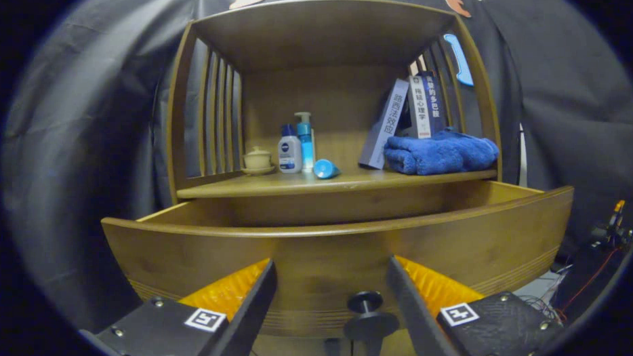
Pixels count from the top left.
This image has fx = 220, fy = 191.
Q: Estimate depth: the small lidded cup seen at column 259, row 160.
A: 21.3 in
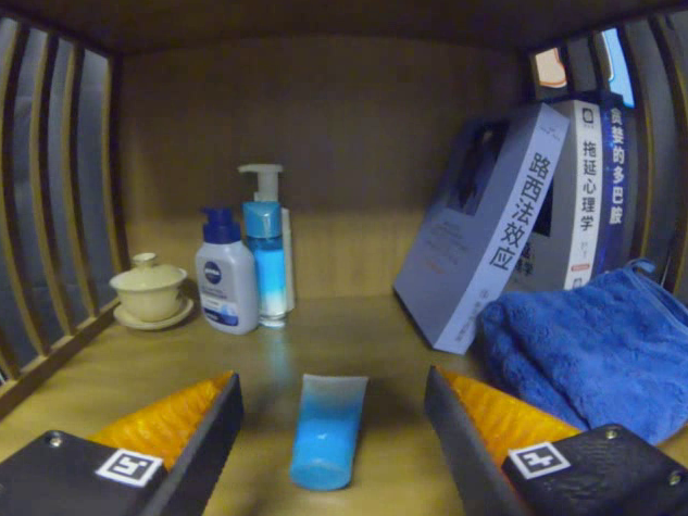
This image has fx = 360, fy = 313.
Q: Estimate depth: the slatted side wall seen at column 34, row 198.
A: 9.7 in
